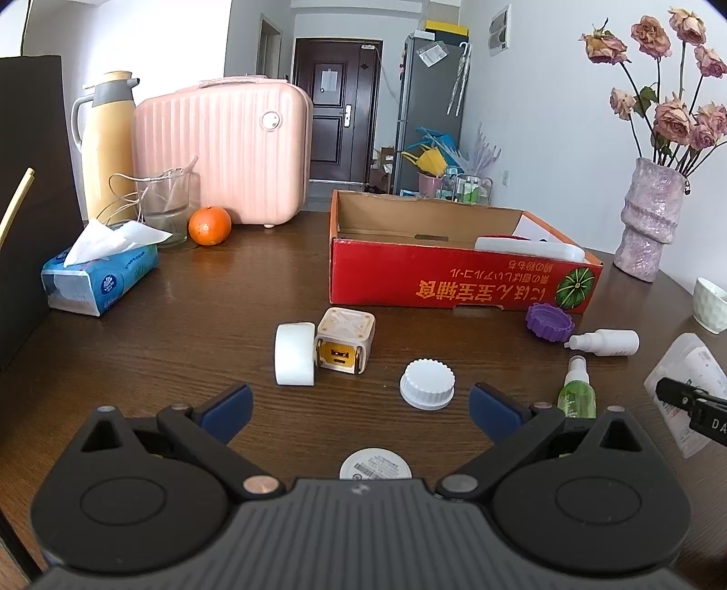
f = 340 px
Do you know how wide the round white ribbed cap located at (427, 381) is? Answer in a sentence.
It measures about 1.5 in.
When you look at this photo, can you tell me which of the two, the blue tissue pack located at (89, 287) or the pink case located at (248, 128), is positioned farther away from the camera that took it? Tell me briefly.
Looks like the pink case.
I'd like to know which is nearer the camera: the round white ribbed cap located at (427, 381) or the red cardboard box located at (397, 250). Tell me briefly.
Closer: the round white ribbed cap
